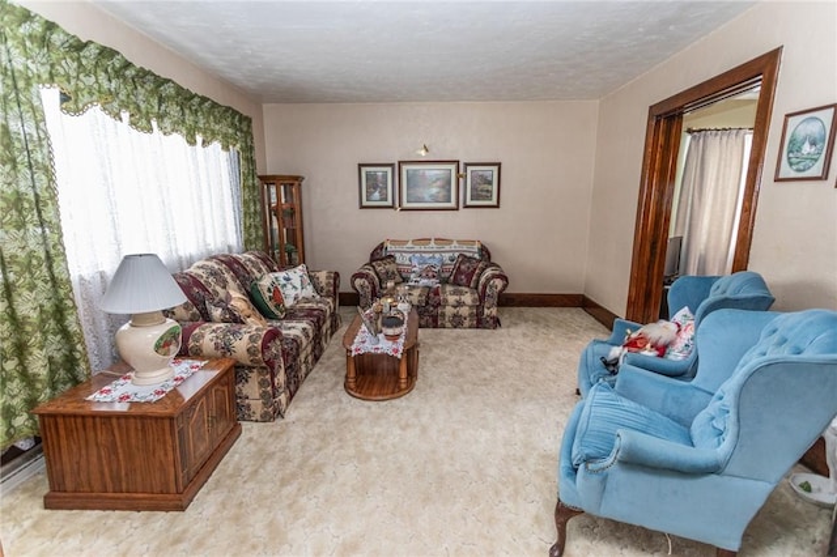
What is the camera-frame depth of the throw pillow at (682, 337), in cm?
225.2
